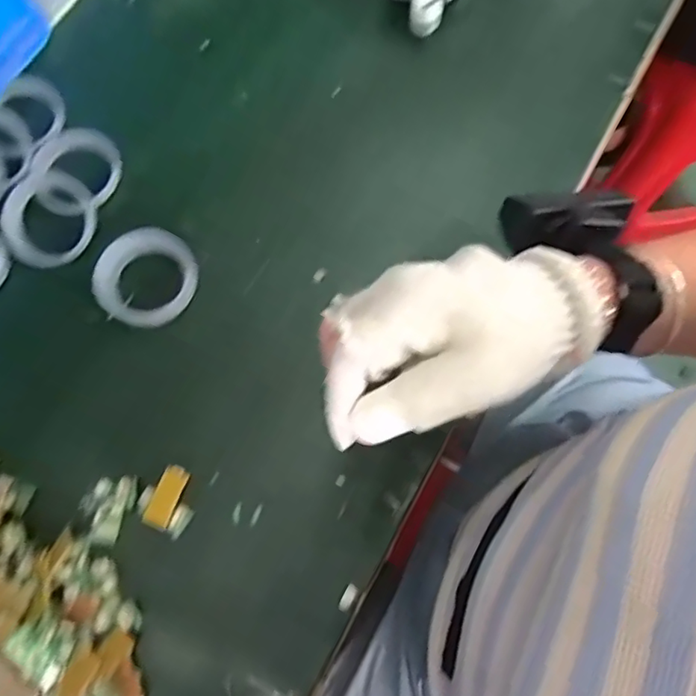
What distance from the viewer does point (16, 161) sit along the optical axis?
40.5 cm

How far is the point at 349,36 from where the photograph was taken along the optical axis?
0.436 meters

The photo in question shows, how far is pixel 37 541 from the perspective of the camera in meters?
0.326

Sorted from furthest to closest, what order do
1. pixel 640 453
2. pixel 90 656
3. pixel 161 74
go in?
pixel 161 74, pixel 90 656, pixel 640 453

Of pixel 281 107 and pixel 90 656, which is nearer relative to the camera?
pixel 90 656

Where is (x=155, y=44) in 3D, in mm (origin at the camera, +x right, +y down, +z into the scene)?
(-148, -234, 432)

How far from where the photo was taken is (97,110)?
425mm

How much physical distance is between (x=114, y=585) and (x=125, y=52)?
14.97 inches

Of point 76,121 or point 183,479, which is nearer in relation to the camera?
point 183,479

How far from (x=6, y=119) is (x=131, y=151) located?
0.083m

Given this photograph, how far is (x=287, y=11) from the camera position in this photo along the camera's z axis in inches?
17.28

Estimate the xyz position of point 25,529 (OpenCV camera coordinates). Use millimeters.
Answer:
(-189, 106, 329)

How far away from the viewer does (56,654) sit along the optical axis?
0.307 m

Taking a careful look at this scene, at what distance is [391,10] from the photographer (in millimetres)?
434

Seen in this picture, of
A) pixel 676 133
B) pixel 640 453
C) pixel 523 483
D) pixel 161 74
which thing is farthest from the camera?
pixel 676 133

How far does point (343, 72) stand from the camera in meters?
0.441

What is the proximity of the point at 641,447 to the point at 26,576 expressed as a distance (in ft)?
1.084

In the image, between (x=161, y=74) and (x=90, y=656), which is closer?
(x=90, y=656)

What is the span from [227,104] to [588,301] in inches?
12.52

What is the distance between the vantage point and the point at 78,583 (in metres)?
0.318

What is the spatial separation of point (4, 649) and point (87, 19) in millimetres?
431

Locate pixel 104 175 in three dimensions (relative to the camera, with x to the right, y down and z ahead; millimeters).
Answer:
(-171, -121, 393)
